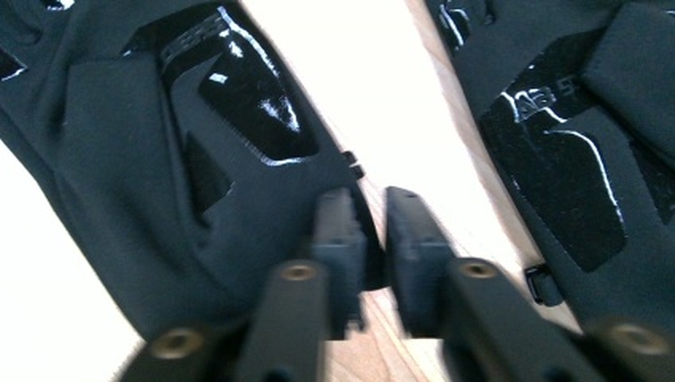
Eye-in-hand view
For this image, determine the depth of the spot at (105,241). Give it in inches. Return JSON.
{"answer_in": 3.9}
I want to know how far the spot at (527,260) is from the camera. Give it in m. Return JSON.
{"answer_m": 0.131}
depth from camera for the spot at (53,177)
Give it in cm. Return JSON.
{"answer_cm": 10.3}
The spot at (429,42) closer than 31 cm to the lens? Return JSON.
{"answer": true}
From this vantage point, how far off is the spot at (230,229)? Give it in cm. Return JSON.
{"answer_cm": 10.2}
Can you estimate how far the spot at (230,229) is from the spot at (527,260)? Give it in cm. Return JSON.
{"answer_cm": 10.9}
